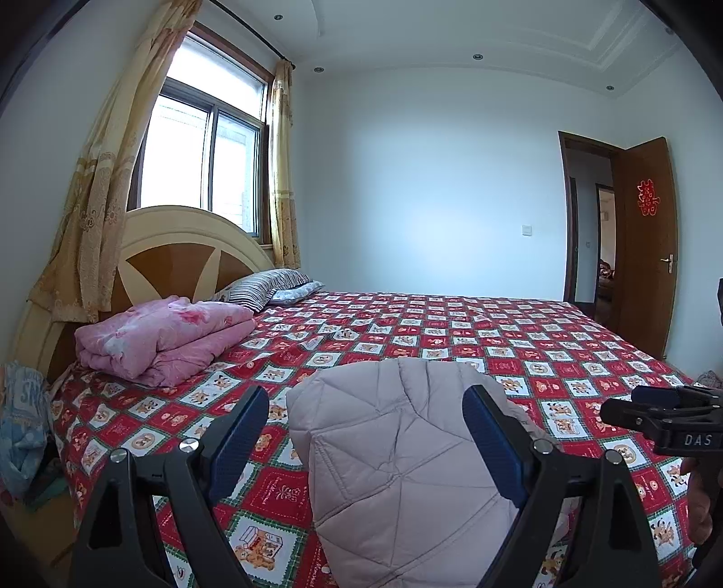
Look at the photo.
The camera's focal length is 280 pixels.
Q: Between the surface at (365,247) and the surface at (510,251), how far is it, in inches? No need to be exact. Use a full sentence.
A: The estimated distance from the surface at (365,247) to the surface at (510,251) is 53 inches.
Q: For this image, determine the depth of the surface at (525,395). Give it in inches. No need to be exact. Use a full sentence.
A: The depth of the surface at (525,395) is 20 inches.
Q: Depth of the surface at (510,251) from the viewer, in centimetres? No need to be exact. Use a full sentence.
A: Relative to the camera, the surface at (510,251) sits at a depth of 223 centimetres.
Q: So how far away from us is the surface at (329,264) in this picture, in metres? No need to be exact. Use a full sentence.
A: From the viewpoint of this photo, the surface at (329,264) is 2.62 metres away.
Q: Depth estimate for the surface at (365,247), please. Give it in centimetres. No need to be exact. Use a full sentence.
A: From the lens, the surface at (365,247) is about 251 centimetres away.
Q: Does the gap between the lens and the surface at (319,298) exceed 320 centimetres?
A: No
